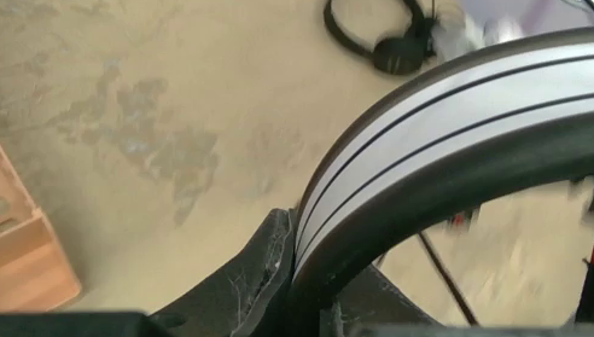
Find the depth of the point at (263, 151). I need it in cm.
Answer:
The camera is 61.6 cm from the point at (263, 151).
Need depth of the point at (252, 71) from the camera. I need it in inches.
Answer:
Around 25.6 in.
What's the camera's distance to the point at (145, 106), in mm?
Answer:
I'd say 584 mm.
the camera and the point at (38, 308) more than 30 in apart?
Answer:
no
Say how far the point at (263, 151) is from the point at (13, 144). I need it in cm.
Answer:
Just about 25.4 cm.
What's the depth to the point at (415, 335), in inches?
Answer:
1.3 in, roughly.
